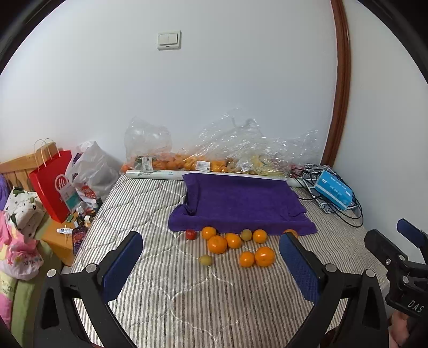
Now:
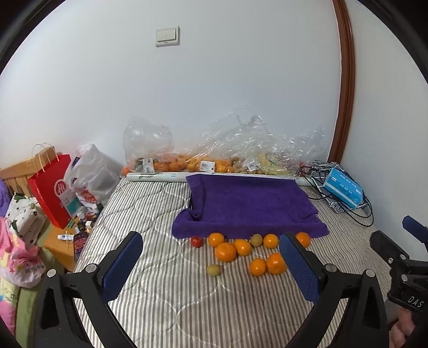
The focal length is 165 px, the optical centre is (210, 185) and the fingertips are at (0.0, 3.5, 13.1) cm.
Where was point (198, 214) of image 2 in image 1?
[192, 210]
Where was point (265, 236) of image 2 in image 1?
[254, 231]
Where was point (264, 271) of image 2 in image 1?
[253, 263]
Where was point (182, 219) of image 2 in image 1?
[178, 213]
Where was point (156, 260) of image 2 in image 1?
[152, 251]
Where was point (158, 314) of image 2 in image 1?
[153, 300]
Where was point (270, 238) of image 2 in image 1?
[259, 233]
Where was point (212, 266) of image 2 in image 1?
[204, 256]
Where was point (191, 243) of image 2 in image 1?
[186, 236]
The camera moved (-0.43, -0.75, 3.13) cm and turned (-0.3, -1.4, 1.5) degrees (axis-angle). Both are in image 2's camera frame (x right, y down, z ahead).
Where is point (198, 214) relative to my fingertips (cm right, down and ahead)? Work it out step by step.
In image 1: (192, 210)
Lens distortion: small
With the camera's turn undone = (192, 210) rotated by (0.3, 1.4, -1.5) degrees = (197, 209)
Parallax in y = 209 - 214 = -5 px, too small to triangulate
Estimated depth ≈ 39.4 cm
Right of the camera = (x - centre x) · depth / focal length = (198 - 210) · 39.4 / 165 = -2.9 cm
Down from the camera = (y - centre y) · depth / focal length = (214 - 185) · 39.4 / 165 = 6.9 cm
Offset = (right, down, depth) - fingertips = (-2.9, 6.9, 39.4) - (0.0, 3.5, 13.1) = (-2.9, 3.4, 26.3) cm
Between the fingers? no
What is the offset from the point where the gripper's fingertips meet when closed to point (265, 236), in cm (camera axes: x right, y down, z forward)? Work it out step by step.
In image 1: (254, 231)
Lens distortion: small
With the camera's turn undone = (254, 231) rotated by (0.3, 1.4, -1.5) degrees = (259, 229)
Parallax in y = 229 - 236 = -7 px, too small to triangulate
Estimated depth ≈ 33.4 cm
Right of the camera ≈ 12.0 cm
Down from the camera ≈ 11.2 cm
Offset = (right, down, depth) - fingertips = (12.0, 11.2, 33.4) - (0.0, 3.5, 13.1) = (12.0, 7.7, 20.3) cm
Between the fingers? no
